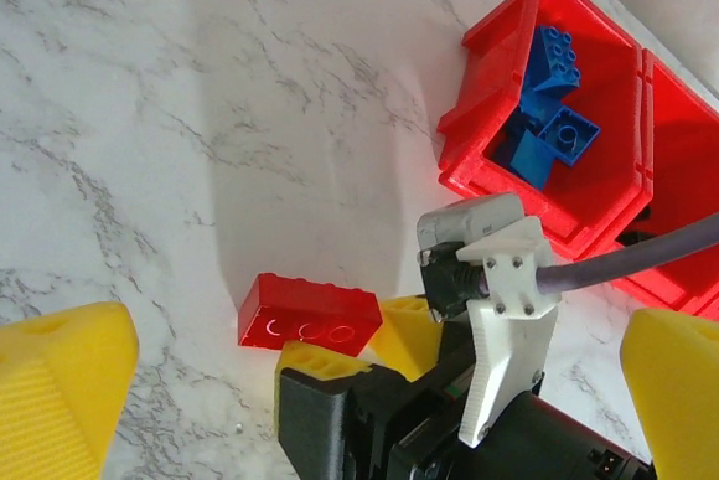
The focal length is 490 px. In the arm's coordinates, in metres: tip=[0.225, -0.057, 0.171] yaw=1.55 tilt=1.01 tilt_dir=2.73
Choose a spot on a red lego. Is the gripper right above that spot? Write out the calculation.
Red lego: pixel (283, 309)
Going straight down, the gripper lands at: (196, 353)
Error right in the image: about 0.029 m
Error up in the image: about 0.020 m
Image right, in the arm's axes = (cos(yaw), sin(yaw)) = (cos(1.55), sin(1.55)) = (0.021, 1.000)
Image up, in the arm's axes = (-sin(yaw), cos(yaw)) = (-1.000, 0.021)
Move = error right * image right + error up * image up = 0.029 * (0.021, 1.000) + 0.020 * (-1.000, 0.021) = (-0.019, 0.029) m
New position = tip + move = (0.225, -0.057) + (-0.019, 0.029) = (0.206, -0.028) m
Distance to move = sqrt((-0.019)^2 + 0.029^2) = 0.035 m
Lined up (within 0.02 m)? 0.035 >= 0.02, so no
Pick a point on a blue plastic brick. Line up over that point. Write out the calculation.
Blue plastic brick: pixel (569, 133)
Going straight down, the gripper lands at: (196, 353)
Error right in the image: about 0.230 m
Error up in the image: about 0.159 m
Image right, in the arm's axes = (cos(yaw), sin(yaw)) = (cos(1.55), sin(1.55)) = (0.021, 1.000)
Image up, in the arm's axes = (-sin(yaw), cos(yaw)) = (-1.000, 0.021)
Move = error right * image right + error up * image up = 0.230 * (0.021, 1.000) + 0.159 * (-1.000, 0.021) = (-0.154, 0.233) m
New position = tip + move = (0.225, -0.057) + (-0.154, 0.233) = (0.071, 0.176) m
Distance to move = sqrt((-0.154)^2 + 0.233^2) = 0.279 m
Lined up to begin with (within 0.02 m)? 0.279 >= 0.02, so no
